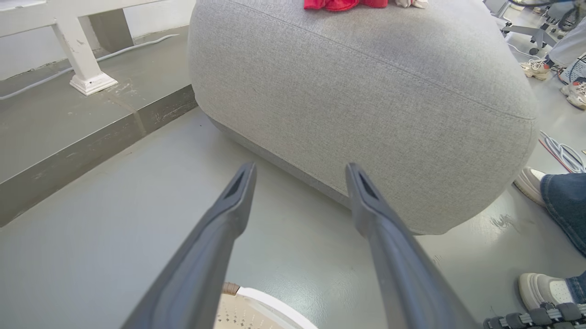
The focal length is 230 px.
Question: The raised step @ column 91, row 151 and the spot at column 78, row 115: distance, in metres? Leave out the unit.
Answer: 0.082

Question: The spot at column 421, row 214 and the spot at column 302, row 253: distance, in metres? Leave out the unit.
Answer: 0.211

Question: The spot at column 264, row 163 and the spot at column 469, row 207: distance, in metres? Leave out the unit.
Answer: 0.390

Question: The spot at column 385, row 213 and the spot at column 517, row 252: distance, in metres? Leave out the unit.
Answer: 0.668

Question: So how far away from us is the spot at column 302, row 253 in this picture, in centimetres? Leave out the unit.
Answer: 40.7

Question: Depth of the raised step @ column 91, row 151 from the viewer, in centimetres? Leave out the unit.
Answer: 41.6

